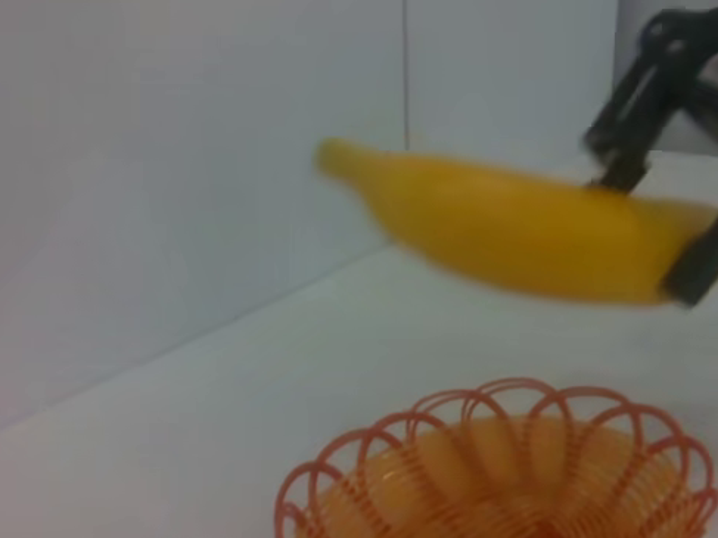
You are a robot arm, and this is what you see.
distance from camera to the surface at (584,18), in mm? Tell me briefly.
The surface at (584,18) sits 869 mm from the camera.

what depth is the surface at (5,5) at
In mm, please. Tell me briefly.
The surface at (5,5) is at a depth of 417 mm.

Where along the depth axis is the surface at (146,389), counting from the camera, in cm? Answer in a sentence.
The range from the camera to the surface at (146,389) is 50.6 cm.

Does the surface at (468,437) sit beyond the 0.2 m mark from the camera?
yes

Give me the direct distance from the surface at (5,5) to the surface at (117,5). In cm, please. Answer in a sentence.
The actual distance between the surface at (5,5) and the surface at (117,5) is close to 6.2 cm.

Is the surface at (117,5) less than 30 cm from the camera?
no

